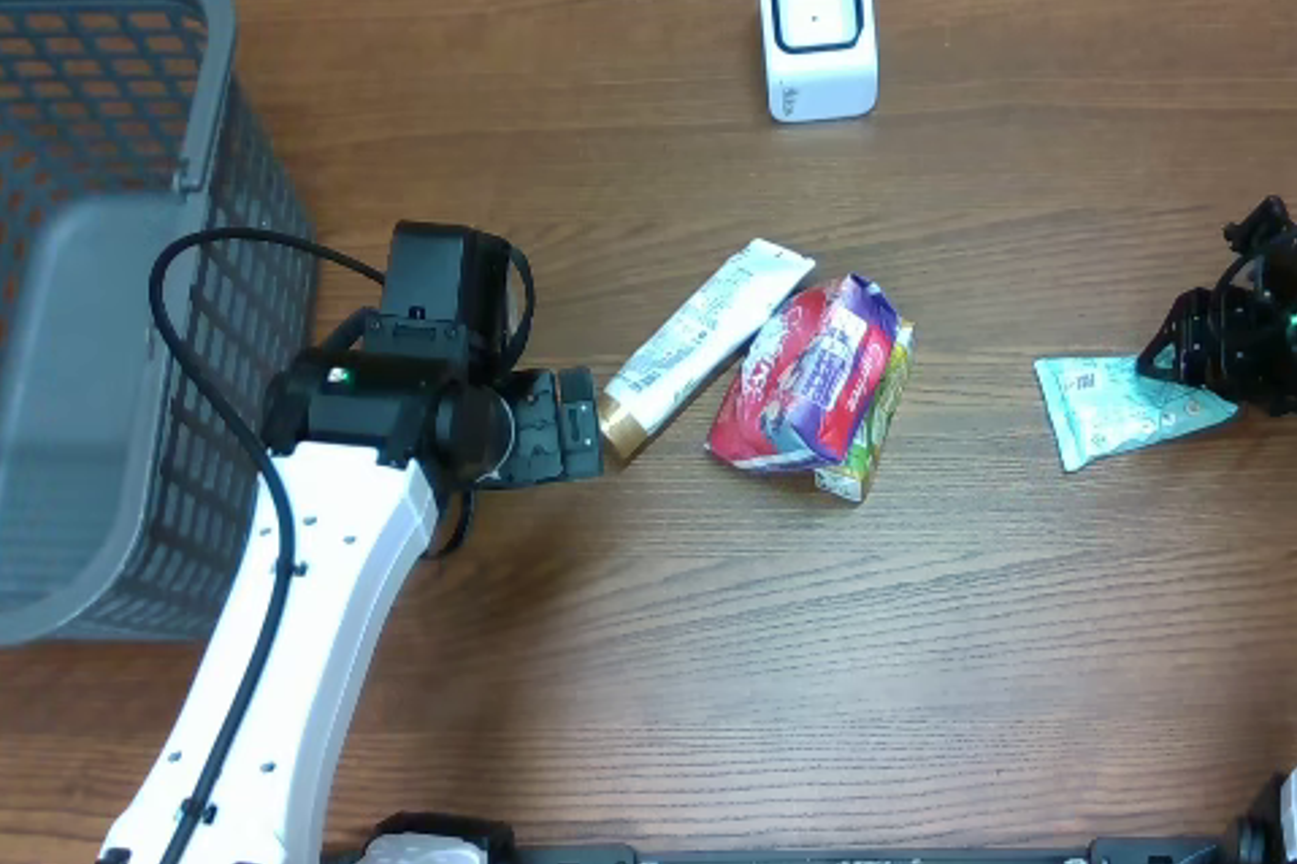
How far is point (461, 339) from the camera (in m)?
0.59
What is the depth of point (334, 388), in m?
0.53
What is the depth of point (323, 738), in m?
0.46
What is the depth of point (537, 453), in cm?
71.0
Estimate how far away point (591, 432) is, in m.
0.73
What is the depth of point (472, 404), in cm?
56.5
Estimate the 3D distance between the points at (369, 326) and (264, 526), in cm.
13.4
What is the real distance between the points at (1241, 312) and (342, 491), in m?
0.60
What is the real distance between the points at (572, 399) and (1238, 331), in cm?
44.2
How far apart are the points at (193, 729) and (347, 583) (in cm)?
7.3
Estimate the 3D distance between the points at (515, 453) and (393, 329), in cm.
13.9
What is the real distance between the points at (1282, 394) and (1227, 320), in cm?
6.3
